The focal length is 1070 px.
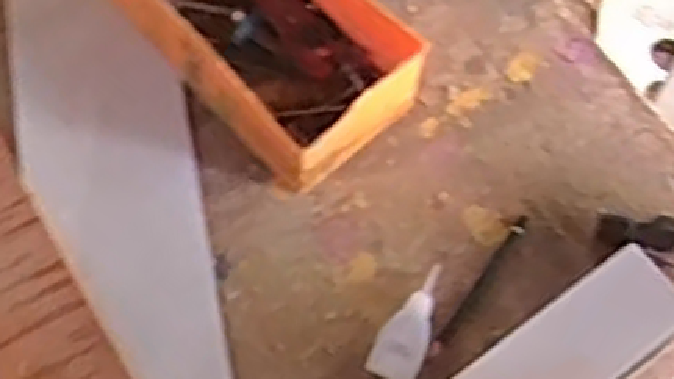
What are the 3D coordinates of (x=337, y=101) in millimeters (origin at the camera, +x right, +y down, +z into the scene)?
(0, -64, 777)

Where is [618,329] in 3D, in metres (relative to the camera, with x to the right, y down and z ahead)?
(0.180, 0.089, 0.698)

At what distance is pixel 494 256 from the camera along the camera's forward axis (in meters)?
0.755

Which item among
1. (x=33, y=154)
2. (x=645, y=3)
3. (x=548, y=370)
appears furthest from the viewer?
(x=645, y=3)

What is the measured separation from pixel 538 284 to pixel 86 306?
30.8 cm

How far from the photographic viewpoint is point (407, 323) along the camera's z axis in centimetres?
71.3

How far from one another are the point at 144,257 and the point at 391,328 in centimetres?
17.5

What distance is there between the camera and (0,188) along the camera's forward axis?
2.478 ft

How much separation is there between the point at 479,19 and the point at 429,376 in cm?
28.8

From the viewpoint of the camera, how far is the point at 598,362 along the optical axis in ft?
2.294

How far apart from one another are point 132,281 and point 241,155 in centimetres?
12.6

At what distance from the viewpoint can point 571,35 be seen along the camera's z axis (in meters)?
0.825

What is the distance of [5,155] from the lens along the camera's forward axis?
76.7 centimetres

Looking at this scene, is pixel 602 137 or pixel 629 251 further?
pixel 602 137

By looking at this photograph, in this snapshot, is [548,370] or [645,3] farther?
[645,3]

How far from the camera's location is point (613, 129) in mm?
791

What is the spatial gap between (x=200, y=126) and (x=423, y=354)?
0.236 metres

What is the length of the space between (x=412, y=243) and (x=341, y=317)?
7.4 centimetres

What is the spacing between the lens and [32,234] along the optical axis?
73.9 centimetres

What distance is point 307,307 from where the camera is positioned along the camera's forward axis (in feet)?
2.407

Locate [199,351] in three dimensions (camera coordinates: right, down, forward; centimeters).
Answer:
(-9.1, 10.7, 70.8)

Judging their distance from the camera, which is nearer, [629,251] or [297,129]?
[629,251]

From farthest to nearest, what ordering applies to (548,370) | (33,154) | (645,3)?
(645,3) → (33,154) → (548,370)
